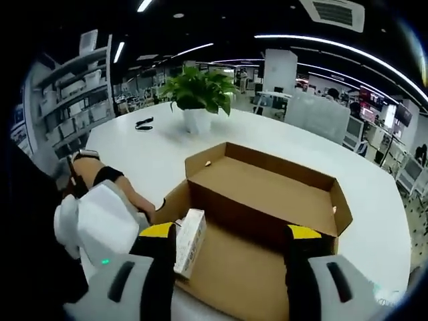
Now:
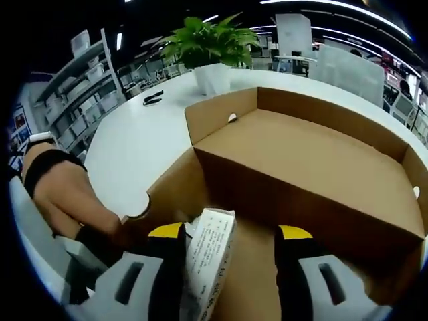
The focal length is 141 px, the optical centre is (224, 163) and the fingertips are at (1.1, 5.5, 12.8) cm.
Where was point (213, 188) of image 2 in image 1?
[195, 201]
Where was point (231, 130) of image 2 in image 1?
[207, 171]
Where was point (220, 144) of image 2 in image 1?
[202, 179]
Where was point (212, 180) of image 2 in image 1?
[195, 197]
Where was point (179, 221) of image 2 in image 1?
[171, 221]
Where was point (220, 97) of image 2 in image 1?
[203, 152]
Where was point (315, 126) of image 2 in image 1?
[260, 170]
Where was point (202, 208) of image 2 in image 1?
[188, 209]
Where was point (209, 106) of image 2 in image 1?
[197, 158]
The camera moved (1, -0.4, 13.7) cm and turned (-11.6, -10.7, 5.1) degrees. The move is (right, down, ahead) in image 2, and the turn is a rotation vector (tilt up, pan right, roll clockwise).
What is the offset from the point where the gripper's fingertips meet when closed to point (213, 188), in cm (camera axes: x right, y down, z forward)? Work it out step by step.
In image 1: (195, 201)
Lens distortion: too large to triangulate
Depth ≈ 16.4 cm
Right of the camera = (x - centre x) · depth / focal length = (213 - 224) · 16.4 / 141 = -1.3 cm
Down from the camera = (y - centre y) · depth / focal length = (188 - 163) · 16.4 / 141 = 2.9 cm
Offset = (right, down, depth) - fingertips = (-1.3, 2.9, 16.4) - (1.1, 5.5, 12.8) = (-2.4, -2.6, 3.6) cm
Between the fingers? no
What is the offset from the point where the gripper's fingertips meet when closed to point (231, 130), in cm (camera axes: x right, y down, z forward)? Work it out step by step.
In image 1: (207, 171)
Lens distortion: small
Corrected for the turn = (207, 171) rotated by (11.6, 10.7, -5.1) degrees = (233, 143)
Shift in y = 143 - 130 = 13 px
Pixels from centre = 143 - 163 = -20 px
Depth = (focal length · move down - pixels from centre · move ahead) / shift = (141 · (-0.4) - (-20) · 13.7) / 13 = (-56.4 - (-274)) / 13 = 217.6 / 13 = 16.7 cm
Right of the camera = (x - centre x) · depth / focal length = (231 - 224) · 16.7 / 141 = 0.8 cm
Down from the camera = (y - centre y) · depth / focal length = (130 - 163) · 16.7 / 141 = -3.9 cm
Offset = (right, down, depth) - fingertips = (0.8, -3.9, 16.7) - (1.1, 5.5, 12.8) = (-0.3, -9.4, 3.9) cm
Between the fingers? no
